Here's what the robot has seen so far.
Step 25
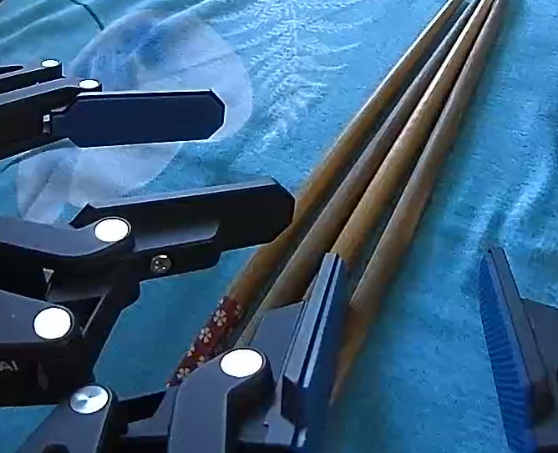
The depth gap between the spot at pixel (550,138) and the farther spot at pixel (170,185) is 5.3 cm.
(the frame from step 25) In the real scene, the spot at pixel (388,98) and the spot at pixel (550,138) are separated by 5.3 cm, point to point.
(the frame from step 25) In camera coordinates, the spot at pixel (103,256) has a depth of 9.8 cm.
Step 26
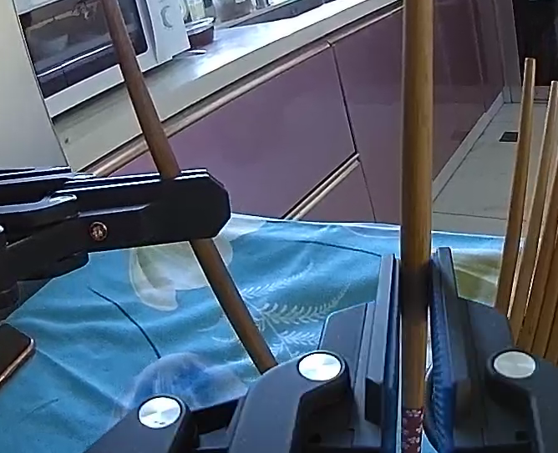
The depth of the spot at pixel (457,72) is 188.5 cm.
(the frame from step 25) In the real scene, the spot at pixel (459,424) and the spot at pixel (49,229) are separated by 9.7 cm, point to point.
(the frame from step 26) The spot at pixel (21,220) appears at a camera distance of 12.1 cm.
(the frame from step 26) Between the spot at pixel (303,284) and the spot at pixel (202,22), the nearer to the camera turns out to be the spot at pixel (303,284).
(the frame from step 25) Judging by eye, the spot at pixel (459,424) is 10.6 cm from the camera.
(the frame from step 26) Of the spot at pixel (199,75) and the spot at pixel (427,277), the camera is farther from the spot at pixel (199,75).
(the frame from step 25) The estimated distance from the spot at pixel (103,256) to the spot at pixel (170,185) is 8.7 cm.
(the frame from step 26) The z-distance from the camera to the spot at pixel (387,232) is 44.4 cm.
